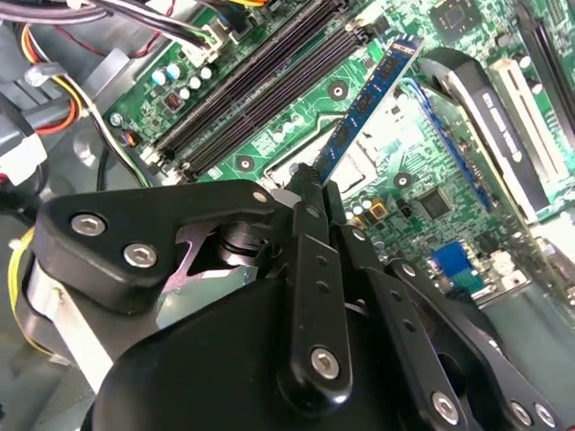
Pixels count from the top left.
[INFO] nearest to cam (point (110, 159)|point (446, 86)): point (446, 86)
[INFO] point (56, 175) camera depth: 26 cm
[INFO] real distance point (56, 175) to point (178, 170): 10 cm
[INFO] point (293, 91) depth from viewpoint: 21 cm
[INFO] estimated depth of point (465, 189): 24 cm
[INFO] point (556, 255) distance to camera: 23 cm
